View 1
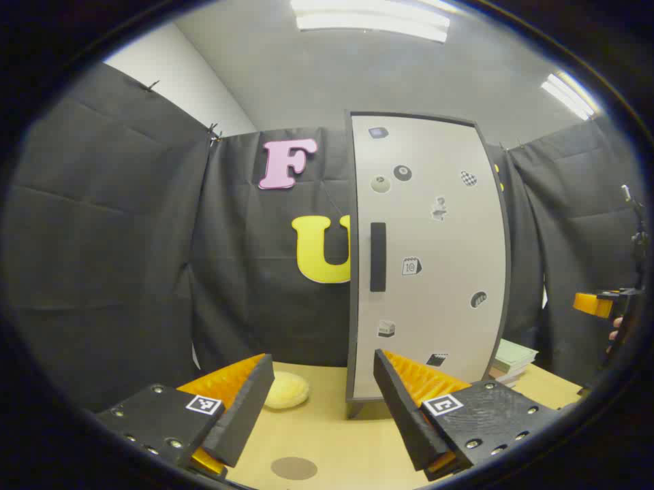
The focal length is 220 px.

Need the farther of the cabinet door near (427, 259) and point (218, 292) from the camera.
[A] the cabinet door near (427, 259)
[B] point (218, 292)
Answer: B
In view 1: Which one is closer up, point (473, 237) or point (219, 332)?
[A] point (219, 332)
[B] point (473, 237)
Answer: B
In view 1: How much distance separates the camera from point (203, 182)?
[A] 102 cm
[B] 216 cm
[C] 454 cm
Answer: A
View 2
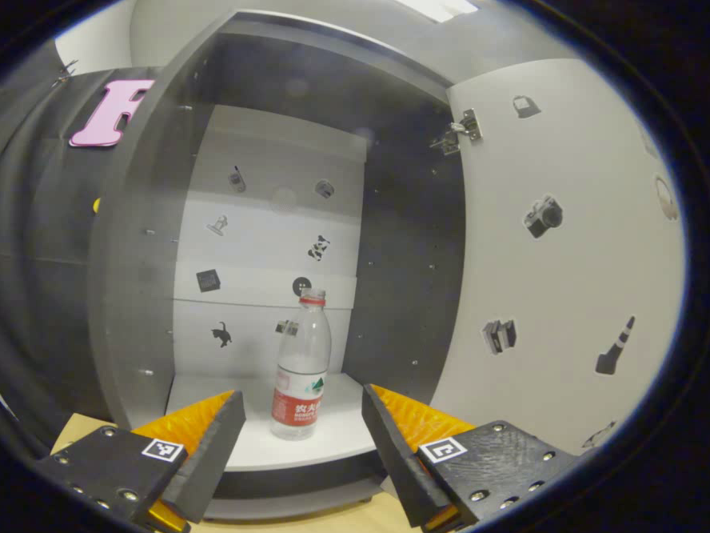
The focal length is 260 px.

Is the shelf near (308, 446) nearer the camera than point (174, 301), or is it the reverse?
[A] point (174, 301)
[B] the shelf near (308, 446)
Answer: B
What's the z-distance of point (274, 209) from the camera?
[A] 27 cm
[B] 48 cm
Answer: B
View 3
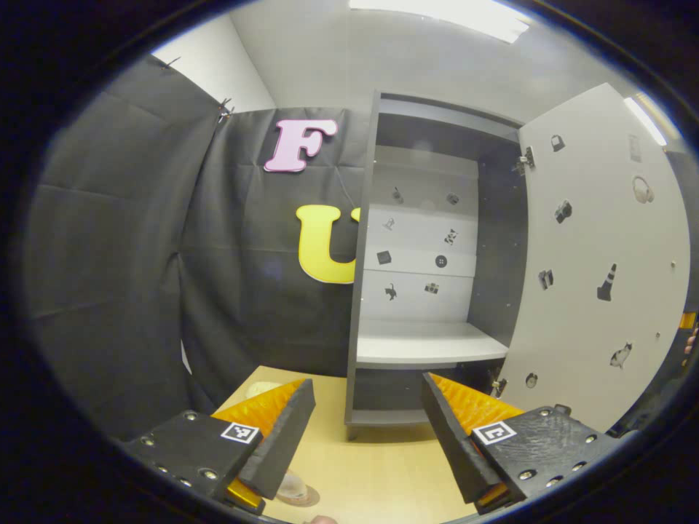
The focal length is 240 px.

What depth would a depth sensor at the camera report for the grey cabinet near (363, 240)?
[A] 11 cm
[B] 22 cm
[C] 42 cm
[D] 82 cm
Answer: C
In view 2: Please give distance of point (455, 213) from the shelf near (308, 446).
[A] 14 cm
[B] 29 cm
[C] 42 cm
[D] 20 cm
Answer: C
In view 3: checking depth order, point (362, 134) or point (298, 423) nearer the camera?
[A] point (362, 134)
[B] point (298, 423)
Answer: B
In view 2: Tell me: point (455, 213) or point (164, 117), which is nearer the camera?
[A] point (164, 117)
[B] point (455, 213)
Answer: A
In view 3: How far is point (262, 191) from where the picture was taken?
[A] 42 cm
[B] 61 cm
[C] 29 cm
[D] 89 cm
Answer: D
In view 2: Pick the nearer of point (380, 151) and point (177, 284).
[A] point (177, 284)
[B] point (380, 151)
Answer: A
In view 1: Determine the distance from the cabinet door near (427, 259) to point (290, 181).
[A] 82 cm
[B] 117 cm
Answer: A
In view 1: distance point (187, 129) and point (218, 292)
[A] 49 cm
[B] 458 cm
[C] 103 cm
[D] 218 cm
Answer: C
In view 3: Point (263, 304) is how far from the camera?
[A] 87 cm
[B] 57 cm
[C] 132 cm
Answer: A
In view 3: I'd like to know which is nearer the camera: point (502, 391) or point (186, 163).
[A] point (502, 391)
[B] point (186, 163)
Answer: A
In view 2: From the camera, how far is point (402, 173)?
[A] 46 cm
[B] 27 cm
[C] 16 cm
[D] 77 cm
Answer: A
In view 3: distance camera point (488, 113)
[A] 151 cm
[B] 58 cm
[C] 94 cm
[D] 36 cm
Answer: D
